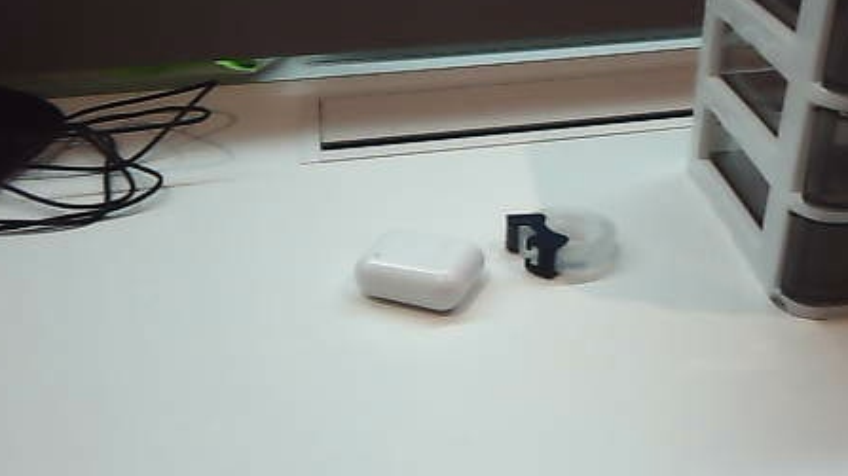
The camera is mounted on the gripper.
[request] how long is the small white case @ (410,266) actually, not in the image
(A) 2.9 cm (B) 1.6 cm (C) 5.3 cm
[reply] C
